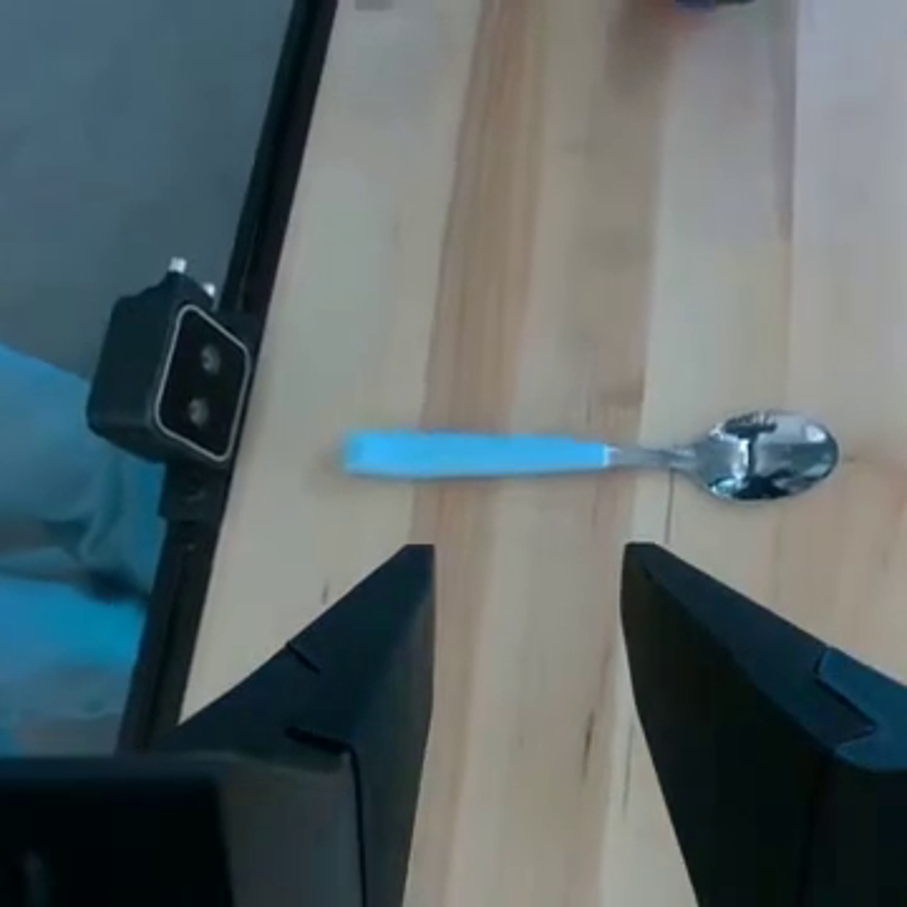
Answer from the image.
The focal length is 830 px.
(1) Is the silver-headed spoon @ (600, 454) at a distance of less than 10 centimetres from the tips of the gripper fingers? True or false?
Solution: false
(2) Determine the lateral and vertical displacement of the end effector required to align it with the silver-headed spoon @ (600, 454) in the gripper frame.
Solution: right 3.0 centimetres and down 3.8 centimetres
